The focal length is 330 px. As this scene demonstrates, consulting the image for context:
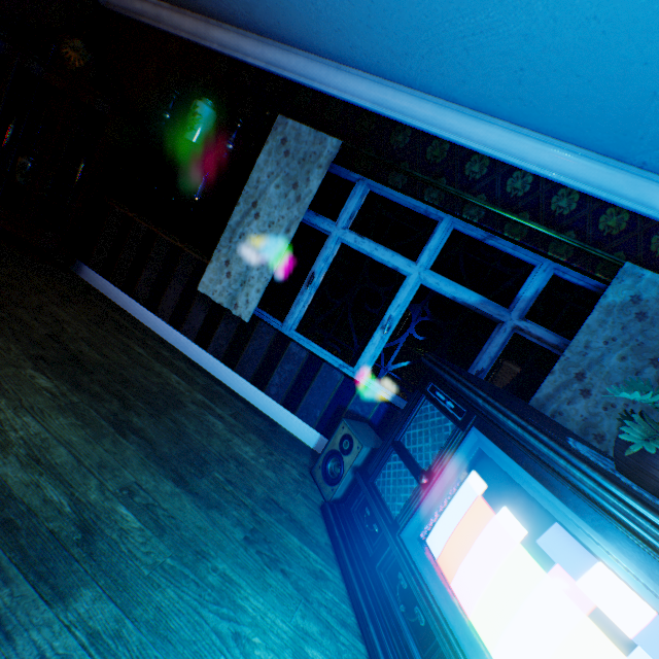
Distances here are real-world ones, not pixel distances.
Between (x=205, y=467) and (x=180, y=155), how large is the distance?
3.27 m

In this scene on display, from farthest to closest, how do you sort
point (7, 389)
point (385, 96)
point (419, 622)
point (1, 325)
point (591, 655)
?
point (385, 96), point (1, 325), point (7, 389), point (419, 622), point (591, 655)

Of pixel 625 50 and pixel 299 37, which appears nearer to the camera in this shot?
pixel 625 50

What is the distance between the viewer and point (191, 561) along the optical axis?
1.63 meters

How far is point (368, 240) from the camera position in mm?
3139

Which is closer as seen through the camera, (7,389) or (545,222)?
(7,389)

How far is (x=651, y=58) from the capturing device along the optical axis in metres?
1.60

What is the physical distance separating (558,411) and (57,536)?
3.10 metres

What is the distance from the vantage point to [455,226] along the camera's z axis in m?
2.90

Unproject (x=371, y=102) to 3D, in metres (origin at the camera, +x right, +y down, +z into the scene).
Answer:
(0.37, -2.03, 2.95)

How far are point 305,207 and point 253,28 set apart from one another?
1792mm

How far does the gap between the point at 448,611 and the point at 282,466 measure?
1487 millimetres

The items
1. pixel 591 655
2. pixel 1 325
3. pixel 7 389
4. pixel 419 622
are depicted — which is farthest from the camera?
pixel 1 325

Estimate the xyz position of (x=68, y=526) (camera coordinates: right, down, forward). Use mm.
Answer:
(-1184, 894, 1494)

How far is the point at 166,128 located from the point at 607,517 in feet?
14.9

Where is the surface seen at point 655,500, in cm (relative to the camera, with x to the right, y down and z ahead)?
(119, 63, 121)

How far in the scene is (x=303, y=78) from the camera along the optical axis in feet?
10.3

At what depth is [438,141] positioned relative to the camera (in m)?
2.82

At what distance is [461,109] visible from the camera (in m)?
2.64

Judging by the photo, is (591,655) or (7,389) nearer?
(591,655)

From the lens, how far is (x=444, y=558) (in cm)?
171

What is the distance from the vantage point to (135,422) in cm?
230

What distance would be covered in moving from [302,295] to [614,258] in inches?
98.6
